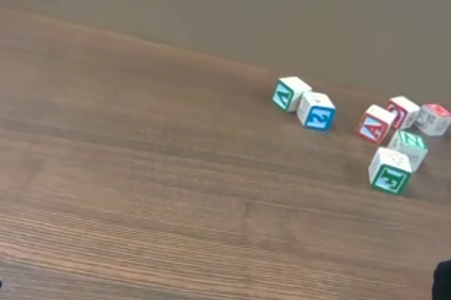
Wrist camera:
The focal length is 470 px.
Question: Quick check: width of the green-lettered cube at x=389, y=167? In metres, please. Answer in JSON.
Answer: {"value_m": 0.038}

Question: Which is the more faraway one, the green-lettered cube at x=389, y=167 or the red-faced cube at x=376, y=121? Answer in JSON.
Answer: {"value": "red-faced cube"}

